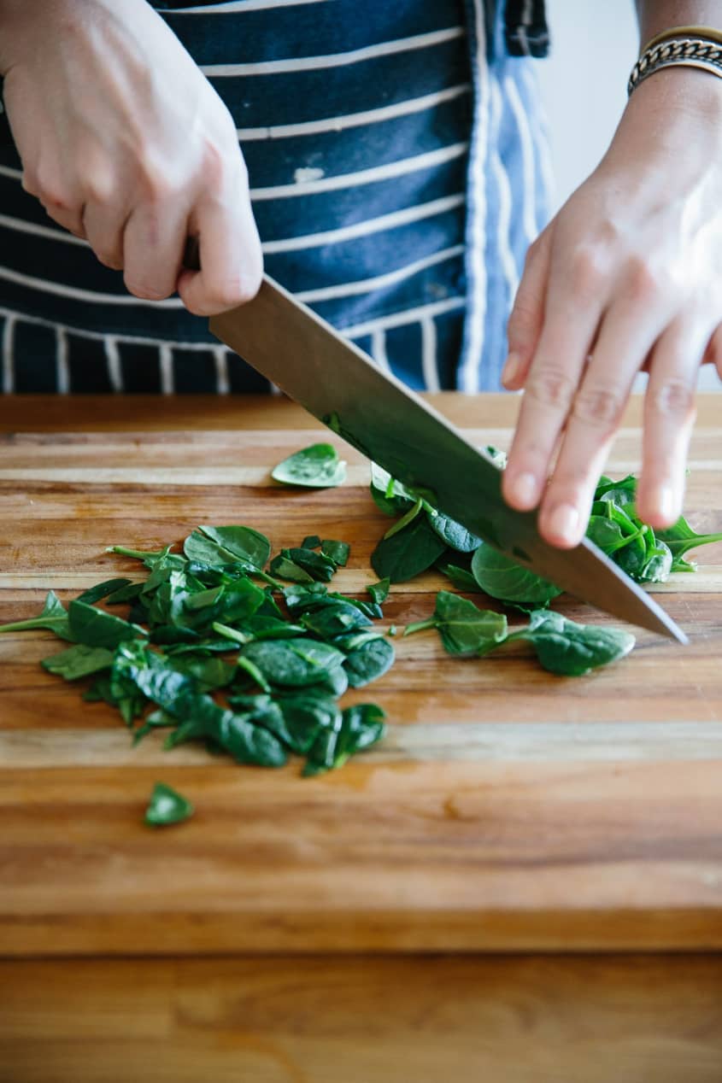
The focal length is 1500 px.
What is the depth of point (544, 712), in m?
0.501
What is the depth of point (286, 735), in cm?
48.5
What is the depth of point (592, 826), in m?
0.463
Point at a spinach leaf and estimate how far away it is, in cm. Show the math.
Position in the image: (572, 643)
Endpoints: (491, 647), (628, 652)
Apparent size = sqrt((628 - 491)^2 + (652 - 647)^2) = 137 px
Actual size: about 4.7 cm
Depth = focal length * actual size / apparent size = 1500 * 4.7 / 137 = 51.5 cm
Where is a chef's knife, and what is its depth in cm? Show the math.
Position in the image: (415, 445)
Endpoints: (233, 309), (685, 641)
Apparent size = sqrt((685 - 233)^2 + (641 - 309)^2) = 561 px
Actual size: about 19.6 cm
Depth = focal length * actual size / apparent size = 1500 * 19.6 / 561 = 52.4 cm
